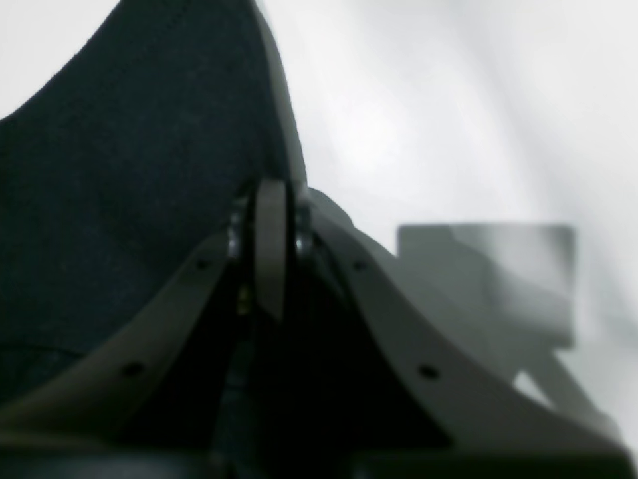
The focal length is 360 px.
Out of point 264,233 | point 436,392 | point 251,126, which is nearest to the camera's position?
point 436,392

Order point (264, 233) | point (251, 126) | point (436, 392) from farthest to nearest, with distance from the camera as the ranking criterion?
1. point (251, 126)
2. point (264, 233)
3. point (436, 392)

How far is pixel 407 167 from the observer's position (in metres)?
0.152

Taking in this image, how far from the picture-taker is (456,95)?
0.147 metres

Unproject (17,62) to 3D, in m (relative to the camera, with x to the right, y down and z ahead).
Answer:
(-0.159, -0.093, 0.174)

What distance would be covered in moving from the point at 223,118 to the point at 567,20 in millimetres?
129

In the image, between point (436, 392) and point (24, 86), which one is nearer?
point (436, 392)

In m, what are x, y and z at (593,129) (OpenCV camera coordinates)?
(0.097, -0.039, 0.141)

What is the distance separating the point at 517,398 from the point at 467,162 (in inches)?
4.34

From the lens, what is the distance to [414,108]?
0.492 feet

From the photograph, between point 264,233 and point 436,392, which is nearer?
point 436,392

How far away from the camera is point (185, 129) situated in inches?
5.39

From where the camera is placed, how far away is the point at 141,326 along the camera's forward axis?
2.56 inches

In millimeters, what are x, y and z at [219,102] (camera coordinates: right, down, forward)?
(-38, -52, 135)

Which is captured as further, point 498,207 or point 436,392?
point 498,207

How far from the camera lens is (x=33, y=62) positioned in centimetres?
17.2

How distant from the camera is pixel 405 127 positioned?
151 mm

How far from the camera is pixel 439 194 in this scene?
150 millimetres

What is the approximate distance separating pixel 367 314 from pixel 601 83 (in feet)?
0.436

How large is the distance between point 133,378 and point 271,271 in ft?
0.147

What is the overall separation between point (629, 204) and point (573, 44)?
0.198ft

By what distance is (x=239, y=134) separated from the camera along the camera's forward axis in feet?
0.446

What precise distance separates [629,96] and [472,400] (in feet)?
0.461
